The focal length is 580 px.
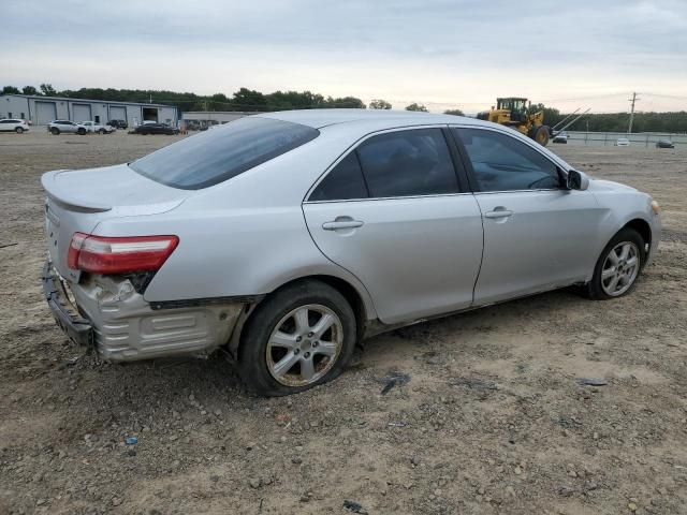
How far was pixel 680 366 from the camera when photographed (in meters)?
3.77

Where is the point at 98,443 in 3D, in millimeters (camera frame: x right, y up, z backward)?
(-1212, -920, -2877)

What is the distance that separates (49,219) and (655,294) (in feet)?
15.9

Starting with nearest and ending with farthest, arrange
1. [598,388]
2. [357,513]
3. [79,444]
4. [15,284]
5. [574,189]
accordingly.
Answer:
[357,513] → [79,444] → [598,388] → [574,189] → [15,284]

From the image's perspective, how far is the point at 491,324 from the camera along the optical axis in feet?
14.7

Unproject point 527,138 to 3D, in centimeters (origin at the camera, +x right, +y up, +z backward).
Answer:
(137, 88, -434)

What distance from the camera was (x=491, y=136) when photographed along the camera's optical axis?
160 inches

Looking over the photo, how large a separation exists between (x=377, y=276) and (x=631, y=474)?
1606 millimetres

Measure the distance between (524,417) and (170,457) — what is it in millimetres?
1837

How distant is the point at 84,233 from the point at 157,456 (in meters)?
1.12

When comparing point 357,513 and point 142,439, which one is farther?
point 142,439

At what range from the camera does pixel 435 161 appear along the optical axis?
3.74 m

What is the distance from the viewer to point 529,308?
4828 mm

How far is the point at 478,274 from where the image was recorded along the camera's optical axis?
12.6 ft

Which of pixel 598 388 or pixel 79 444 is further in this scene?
pixel 598 388

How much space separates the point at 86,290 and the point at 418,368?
2.02 metres

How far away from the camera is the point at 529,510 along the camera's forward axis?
2447mm

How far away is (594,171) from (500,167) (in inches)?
622

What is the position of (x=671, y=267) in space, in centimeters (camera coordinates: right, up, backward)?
(340, -11, -604)

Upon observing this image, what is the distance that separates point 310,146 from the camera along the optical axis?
3299mm

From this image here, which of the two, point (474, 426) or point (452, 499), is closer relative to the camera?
point (452, 499)

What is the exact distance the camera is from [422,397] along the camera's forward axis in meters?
3.34

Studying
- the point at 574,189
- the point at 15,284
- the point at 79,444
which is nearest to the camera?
the point at 79,444
